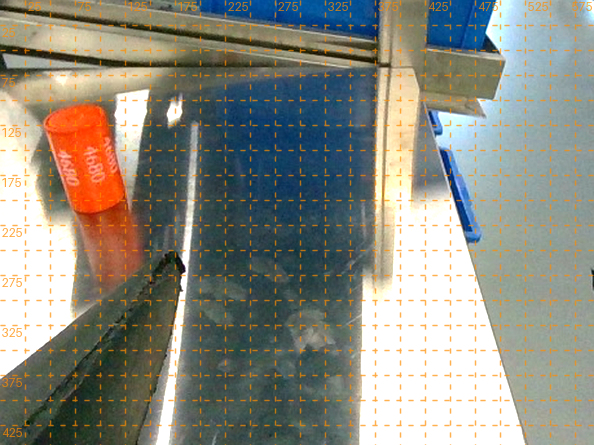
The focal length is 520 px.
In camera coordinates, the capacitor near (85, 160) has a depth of 0.421m.
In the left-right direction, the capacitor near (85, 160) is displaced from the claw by 0.220m to the left.
